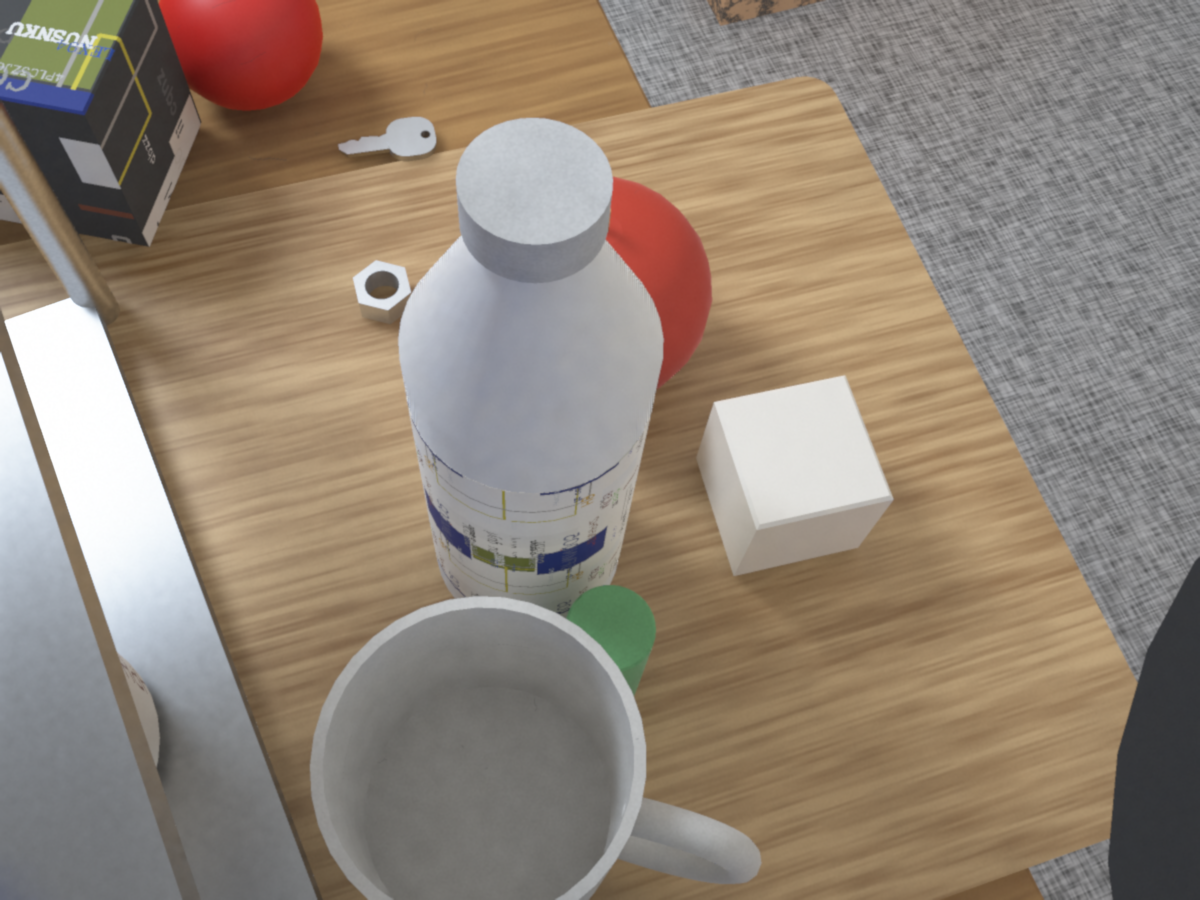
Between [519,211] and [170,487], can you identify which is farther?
[170,487]

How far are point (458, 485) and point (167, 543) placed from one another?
0.457ft

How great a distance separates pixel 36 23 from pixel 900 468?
0.33 meters

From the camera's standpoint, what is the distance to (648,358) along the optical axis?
0.27m

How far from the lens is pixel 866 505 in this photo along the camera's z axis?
1.205 feet

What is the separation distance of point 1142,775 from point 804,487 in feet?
0.82

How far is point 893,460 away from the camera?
0.42m

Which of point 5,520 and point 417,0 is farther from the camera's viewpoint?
point 417,0

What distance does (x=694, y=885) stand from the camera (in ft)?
1.18

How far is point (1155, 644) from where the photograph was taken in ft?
0.41

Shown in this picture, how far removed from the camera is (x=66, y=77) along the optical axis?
15.04 inches

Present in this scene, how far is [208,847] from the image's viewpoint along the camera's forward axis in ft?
1.12

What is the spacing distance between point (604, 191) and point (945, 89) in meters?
1.66

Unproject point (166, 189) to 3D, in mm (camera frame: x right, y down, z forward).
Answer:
(-166, -99, 448)

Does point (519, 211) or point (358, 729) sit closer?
point (519, 211)

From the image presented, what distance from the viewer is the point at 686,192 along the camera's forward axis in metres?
0.47

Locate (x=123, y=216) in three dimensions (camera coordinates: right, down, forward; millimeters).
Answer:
(-173, -85, 427)
